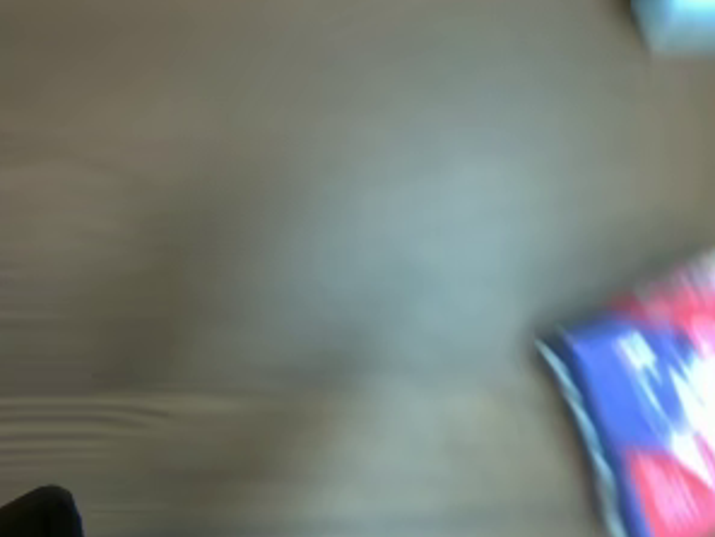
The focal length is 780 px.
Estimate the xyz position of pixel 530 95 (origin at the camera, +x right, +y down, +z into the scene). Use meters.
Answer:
(0.098, -0.098, 0.433)

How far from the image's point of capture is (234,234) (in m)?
0.423

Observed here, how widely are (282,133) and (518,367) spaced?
0.181 m

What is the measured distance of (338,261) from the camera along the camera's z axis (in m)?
0.426

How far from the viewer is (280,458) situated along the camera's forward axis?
423 mm

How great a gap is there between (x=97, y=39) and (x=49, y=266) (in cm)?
11.7

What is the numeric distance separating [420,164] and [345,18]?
3.49 inches

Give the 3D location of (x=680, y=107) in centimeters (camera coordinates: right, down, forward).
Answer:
(19.0, -9.6, 43.8)

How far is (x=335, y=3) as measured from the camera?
1.399ft

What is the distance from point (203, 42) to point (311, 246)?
120 mm

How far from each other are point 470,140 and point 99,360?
8.81 inches

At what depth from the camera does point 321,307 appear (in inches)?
16.74

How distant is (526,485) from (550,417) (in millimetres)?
40

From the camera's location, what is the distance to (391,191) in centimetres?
42.8

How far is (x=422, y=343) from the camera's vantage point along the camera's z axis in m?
0.428

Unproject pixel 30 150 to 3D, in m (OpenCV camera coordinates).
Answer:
(-0.160, -0.059, 0.417)

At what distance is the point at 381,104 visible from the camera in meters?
0.427

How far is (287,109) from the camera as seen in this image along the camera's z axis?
42.5cm
